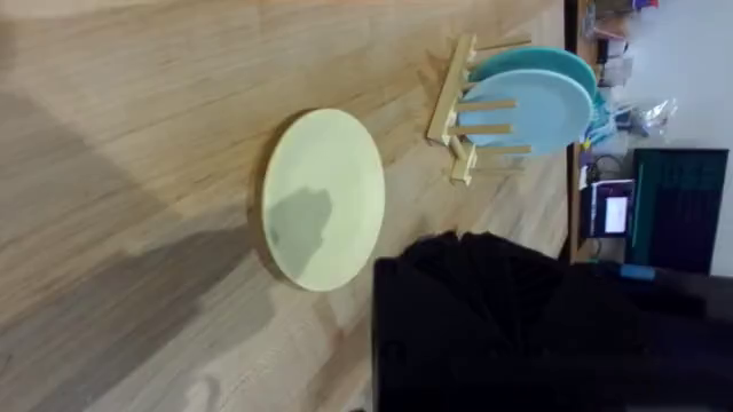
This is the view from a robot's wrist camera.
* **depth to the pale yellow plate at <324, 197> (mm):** 262
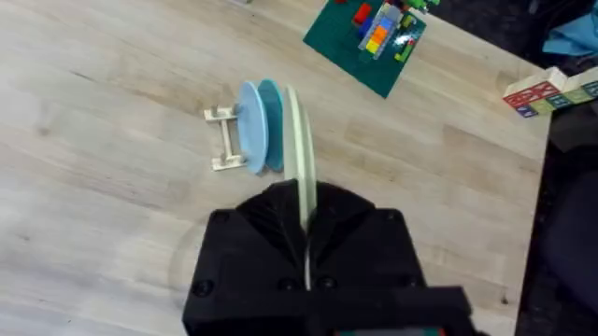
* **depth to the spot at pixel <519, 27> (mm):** 1796
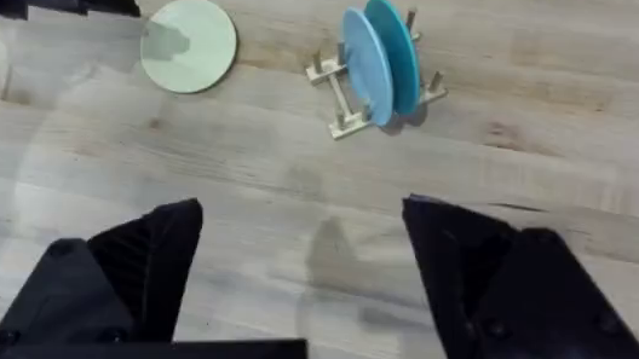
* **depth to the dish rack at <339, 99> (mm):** 480
